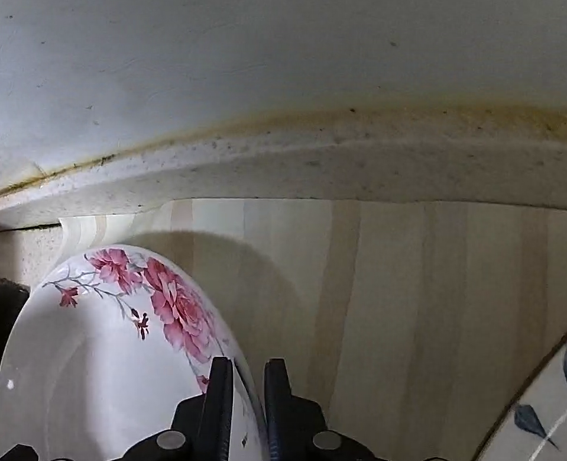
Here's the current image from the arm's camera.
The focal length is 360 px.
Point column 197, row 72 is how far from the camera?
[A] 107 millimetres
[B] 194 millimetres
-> A
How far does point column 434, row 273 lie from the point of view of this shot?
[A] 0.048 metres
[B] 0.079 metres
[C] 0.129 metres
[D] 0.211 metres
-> C
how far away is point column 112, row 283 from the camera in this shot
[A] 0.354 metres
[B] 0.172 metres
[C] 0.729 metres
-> B
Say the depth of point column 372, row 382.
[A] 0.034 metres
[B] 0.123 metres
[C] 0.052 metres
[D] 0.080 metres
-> B
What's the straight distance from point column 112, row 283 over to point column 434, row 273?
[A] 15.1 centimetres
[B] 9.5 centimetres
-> A
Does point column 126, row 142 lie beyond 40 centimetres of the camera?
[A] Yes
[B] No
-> B
